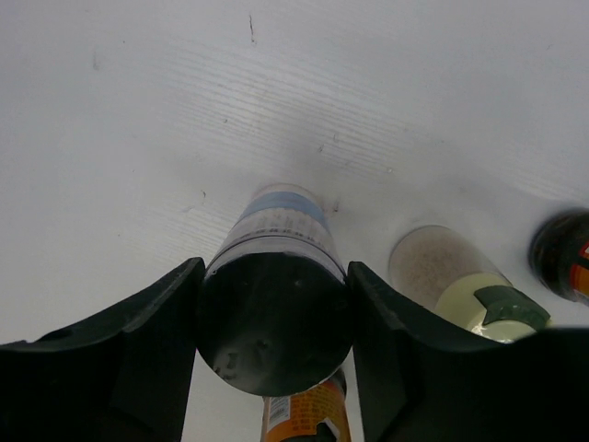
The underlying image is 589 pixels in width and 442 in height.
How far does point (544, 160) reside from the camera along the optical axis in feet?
0.838

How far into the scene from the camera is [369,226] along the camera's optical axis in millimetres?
267

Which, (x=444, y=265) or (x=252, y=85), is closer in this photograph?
(x=444, y=265)

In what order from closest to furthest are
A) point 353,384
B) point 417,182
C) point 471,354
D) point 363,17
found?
point 471,354 → point 363,17 → point 417,182 → point 353,384

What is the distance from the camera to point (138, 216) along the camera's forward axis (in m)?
0.266

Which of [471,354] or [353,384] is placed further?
[353,384]

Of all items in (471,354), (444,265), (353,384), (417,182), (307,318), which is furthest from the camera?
(353,384)

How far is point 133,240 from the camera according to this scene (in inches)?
10.63

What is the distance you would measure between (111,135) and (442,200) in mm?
242

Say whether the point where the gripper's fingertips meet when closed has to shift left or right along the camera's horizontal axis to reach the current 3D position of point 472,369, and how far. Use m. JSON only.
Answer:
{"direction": "right", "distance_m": 0.033}

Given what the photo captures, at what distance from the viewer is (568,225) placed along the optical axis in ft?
0.805

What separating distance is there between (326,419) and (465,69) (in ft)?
0.800

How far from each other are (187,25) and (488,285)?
24.0cm

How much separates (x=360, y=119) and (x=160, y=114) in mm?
139

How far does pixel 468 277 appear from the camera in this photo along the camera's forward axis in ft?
0.627

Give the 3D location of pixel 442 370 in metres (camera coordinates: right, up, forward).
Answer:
(0.027, -0.025, 0.063)

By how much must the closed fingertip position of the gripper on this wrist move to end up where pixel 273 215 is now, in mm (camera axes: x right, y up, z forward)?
(-2, 22, 16)

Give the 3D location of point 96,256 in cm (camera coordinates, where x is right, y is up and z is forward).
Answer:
(-14.9, -2.2, 27.3)

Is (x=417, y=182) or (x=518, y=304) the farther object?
(x=417, y=182)

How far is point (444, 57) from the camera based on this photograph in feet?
0.786

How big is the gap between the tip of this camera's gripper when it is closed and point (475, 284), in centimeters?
10.8

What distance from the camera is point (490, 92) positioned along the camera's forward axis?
0.803 feet

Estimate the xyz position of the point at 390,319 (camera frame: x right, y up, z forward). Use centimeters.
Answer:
(2.5, -2.3, 8.9)

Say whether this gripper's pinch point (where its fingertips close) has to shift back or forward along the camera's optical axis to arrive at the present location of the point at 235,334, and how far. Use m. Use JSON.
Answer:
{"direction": "back", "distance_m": 0.029}

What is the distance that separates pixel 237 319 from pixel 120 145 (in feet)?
0.627

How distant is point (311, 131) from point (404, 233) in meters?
0.102

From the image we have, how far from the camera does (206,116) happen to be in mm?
249
